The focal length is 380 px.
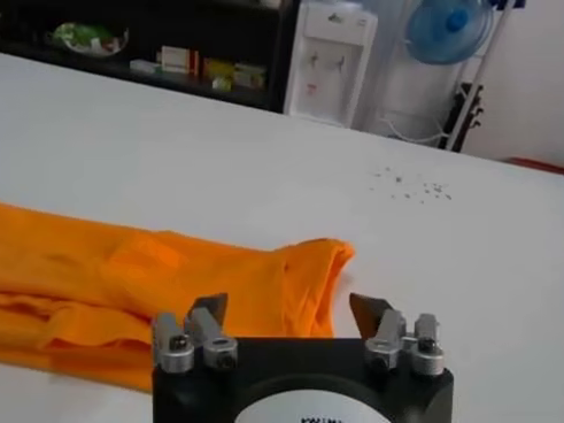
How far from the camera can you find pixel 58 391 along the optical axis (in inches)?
9.19

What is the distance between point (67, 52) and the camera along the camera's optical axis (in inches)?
70.98

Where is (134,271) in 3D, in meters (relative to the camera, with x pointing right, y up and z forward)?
(-0.125, -0.051, 0.316)

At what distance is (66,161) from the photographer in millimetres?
449

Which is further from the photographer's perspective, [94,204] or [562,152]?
[562,152]

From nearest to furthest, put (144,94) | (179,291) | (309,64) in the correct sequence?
(179,291)
(144,94)
(309,64)

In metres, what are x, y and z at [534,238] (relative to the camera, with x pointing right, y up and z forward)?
(0.309, -0.033, 0.466)

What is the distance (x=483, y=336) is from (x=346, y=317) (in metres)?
0.12

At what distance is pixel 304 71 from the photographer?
1.54 m

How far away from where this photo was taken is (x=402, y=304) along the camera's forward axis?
1.121ft

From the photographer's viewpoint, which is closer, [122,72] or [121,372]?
[121,372]

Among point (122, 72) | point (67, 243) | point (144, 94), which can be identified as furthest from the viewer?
point (122, 72)

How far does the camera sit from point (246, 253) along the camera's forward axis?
350 mm

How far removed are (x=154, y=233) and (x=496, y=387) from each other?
1.019 ft

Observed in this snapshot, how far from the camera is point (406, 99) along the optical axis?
6.155ft

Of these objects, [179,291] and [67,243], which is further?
[67,243]

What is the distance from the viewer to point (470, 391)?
0.28m

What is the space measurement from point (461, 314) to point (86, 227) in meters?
0.35

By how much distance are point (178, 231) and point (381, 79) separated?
1.71 m

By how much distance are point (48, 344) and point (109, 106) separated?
453mm

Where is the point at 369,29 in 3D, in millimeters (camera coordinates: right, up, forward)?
(322, 674, 1400)

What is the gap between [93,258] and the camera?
1.051 feet

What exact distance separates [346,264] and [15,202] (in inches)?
13.41
